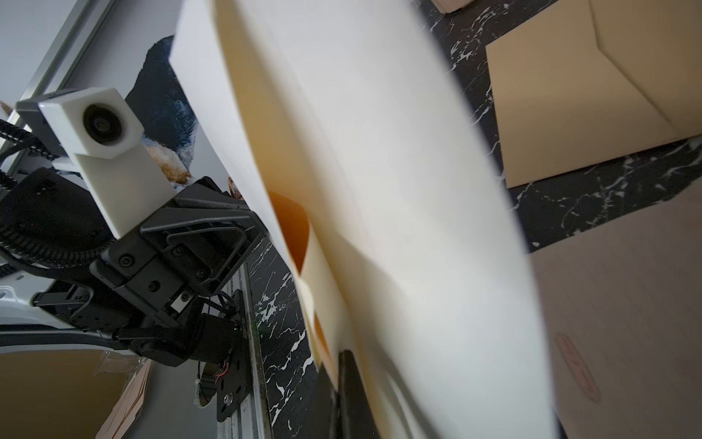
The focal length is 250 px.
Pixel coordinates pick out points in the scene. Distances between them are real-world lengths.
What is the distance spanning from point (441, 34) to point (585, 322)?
17.22 inches

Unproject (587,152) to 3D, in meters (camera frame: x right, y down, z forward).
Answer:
(0.189, -0.050, 0.188)

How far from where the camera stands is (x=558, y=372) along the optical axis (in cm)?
14.7

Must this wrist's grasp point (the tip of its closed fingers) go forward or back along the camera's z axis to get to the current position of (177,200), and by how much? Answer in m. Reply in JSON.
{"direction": "forward", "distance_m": 0.072}

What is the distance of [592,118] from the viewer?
195 millimetres

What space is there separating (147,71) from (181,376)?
0.561m

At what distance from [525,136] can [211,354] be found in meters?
0.468

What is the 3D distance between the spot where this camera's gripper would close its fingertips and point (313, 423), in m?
0.035

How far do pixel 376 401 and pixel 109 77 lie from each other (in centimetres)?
64.5

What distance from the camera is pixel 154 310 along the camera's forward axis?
160 millimetres

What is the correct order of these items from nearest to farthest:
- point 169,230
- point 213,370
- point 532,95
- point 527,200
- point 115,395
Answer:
point 169,230, point 527,200, point 532,95, point 213,370, point 115,395

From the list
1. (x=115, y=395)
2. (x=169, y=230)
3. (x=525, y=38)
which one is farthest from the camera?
(x=115, y=395)

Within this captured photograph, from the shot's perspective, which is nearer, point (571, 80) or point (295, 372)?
point (571, 80)

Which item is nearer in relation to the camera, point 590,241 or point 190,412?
point 590,241

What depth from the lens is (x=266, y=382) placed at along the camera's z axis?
0.321 metres

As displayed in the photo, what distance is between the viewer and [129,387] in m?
0.649

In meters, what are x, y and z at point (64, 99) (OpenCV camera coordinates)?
(-0.136, -0.056, 0.121)

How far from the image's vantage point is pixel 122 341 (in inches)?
11.16

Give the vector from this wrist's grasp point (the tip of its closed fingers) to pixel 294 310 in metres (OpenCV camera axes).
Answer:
(-0.066, 0.067, 0.255)

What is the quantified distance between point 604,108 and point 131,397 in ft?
3.137

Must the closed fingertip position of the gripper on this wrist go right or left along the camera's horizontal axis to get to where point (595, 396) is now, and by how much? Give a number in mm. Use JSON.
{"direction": "right", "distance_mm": 138}

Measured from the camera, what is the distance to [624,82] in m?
0.191

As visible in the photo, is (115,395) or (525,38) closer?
(525,38)

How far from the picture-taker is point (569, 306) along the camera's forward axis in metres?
0.157

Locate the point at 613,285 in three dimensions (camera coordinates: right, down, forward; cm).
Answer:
(16.5, 3.6, 14.8)

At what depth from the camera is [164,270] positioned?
16.3 centimetres

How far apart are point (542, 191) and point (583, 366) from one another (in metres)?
0.118
